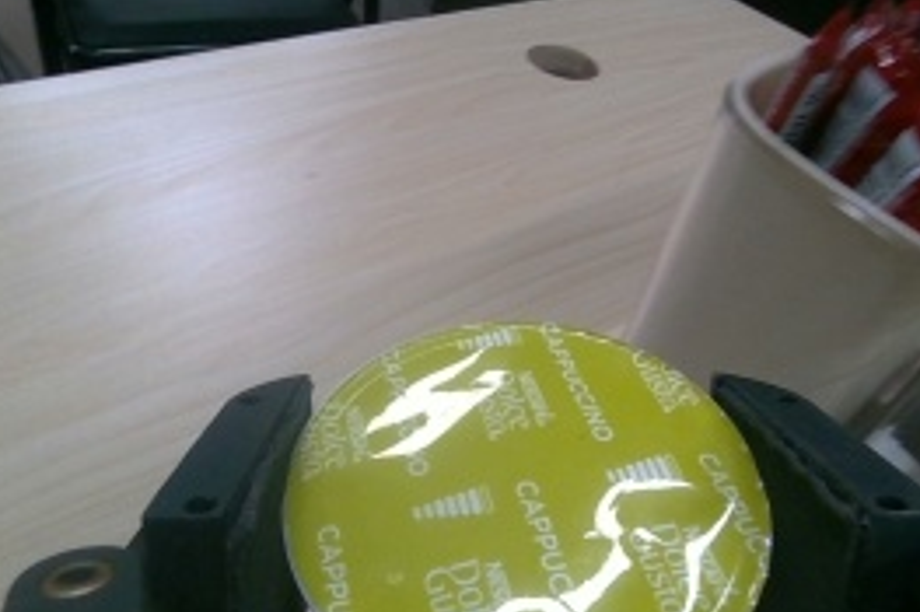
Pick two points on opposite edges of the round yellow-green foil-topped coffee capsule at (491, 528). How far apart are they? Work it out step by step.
Actual size ~ 5.0 cm
Opposite edges: (288, 528), (767, 528)
Size in the image = 767 - 288 = 479 px
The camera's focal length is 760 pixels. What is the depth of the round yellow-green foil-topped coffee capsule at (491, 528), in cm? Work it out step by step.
Distance = focal length * actual size / size in the image = 760 * 5.0 / 479 = 7.9 cm
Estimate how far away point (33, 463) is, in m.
0.240
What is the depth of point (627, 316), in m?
0.337
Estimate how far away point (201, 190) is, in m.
0.349
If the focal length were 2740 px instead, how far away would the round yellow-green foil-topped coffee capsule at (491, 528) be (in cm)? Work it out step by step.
Distance = focal length * actual size / size in the image = 2740 * 5.0 / 479 = 28.6 cm
